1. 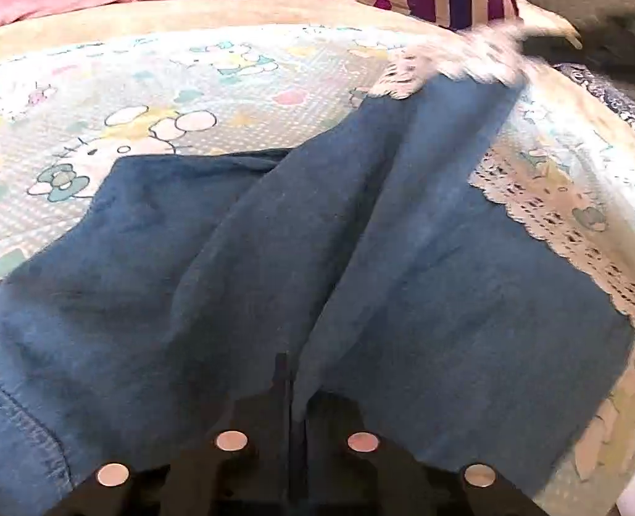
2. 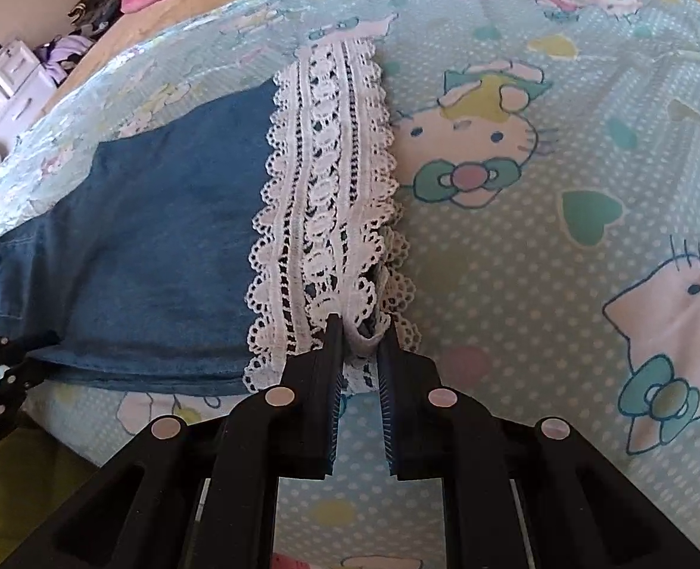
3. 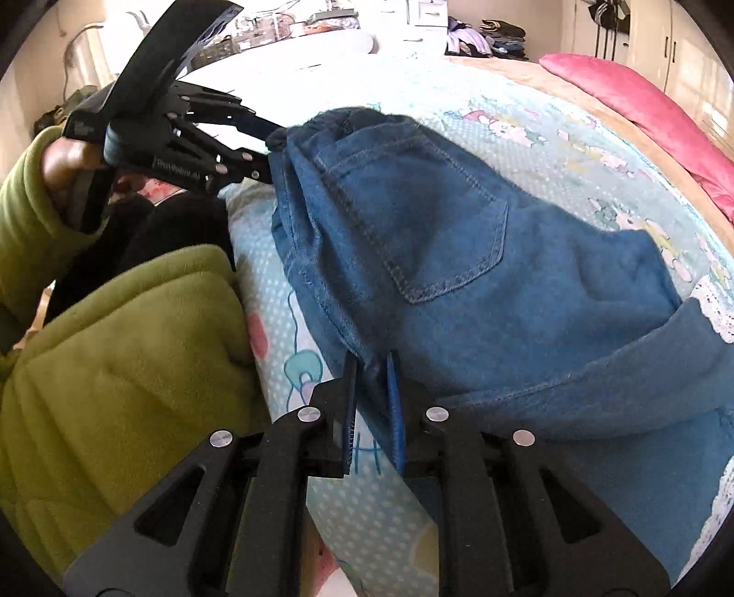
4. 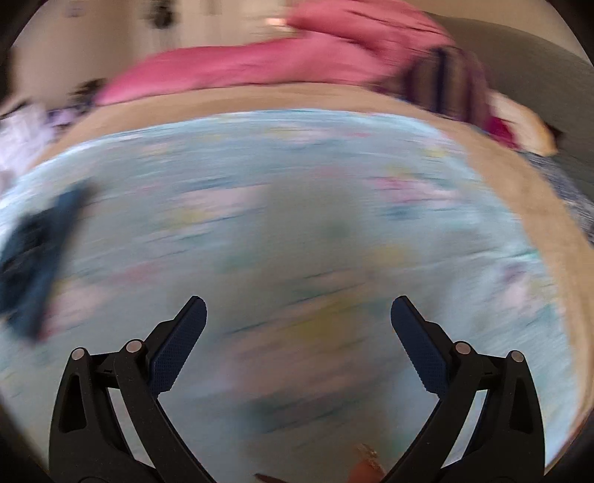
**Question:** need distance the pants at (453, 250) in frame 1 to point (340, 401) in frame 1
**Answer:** 12.9 centimeters

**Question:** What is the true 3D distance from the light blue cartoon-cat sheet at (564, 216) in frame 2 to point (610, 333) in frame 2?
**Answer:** 5.2 centimeters

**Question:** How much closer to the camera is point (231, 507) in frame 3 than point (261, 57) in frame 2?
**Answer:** 24.4 centimeters

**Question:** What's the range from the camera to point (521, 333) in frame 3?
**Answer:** 11.6 centimeters

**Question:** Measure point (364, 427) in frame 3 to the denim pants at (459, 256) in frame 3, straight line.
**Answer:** 9.4 centimeters

